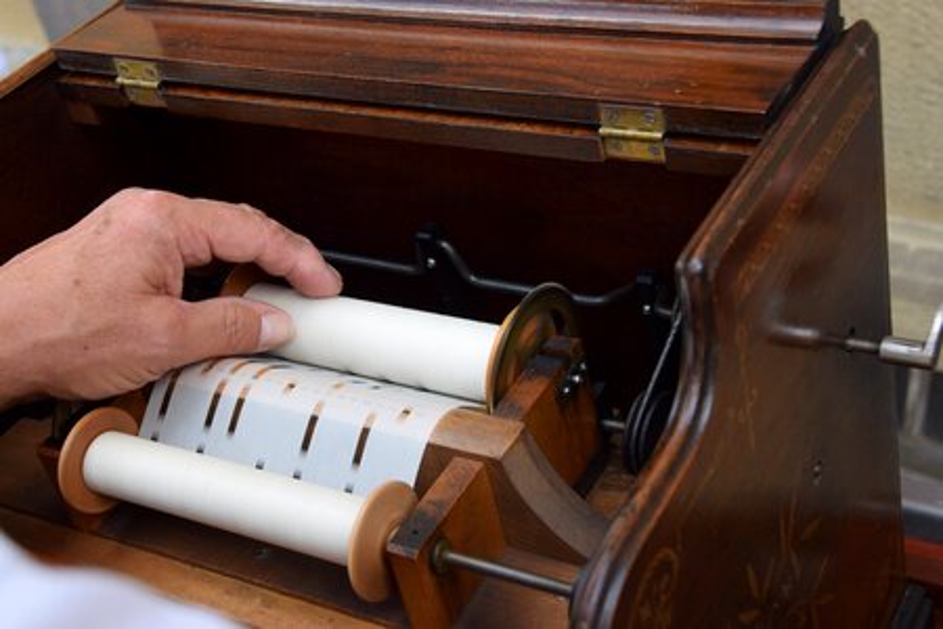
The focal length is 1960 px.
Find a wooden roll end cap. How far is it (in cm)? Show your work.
Pixel: (376, 539)
Opposite edges: (361, 596), (392, 483)
Size in the image = √((392 - 361)² + (596 - 483)²) = 117 px
Real size ≈ 5.6 cm
Distance from the camera = focal length × real size / size in the image = 1960 × 5.6 / 117 = 93.8 cm
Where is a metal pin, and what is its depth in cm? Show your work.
Pixel: (495, 571)
Opposite edges: (432, 552), (571, 590)
Size in the image = √((571 - 432)² + (590 - 552)²) = 144 px
Real size ≈ 6.8 cm
Distance from the camera = focal length × real size / size in the image = 1960 × 6.8 / 144 = 92.6 cm
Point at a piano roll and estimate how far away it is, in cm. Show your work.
Pixel: (231, 495)
Opposite edges: (63, 449), (386, 537)
Size in the image = √((386 - 63)² + (537 - 449)²) = 335 px
Real size ≈ 16.6 cm
Distance from the camera = focal length × real size / size in the image = 1960 × 16.6 / 335 = 97.1 cm
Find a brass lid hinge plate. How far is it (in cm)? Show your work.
Pixel: (631, 133)
Opposite edges: (600, 120), (663, 145)
Size in the image = √((663 - 600)² + (145 - 120)²) = 68 px
Real size ≈ 3.4 cm
Distance from the camera = focal length × real size / size in the image = 1960 × 3.4 / 68 = 98.0 cm
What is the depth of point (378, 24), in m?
1.109
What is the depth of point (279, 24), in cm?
113.5
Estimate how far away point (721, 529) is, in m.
0.869
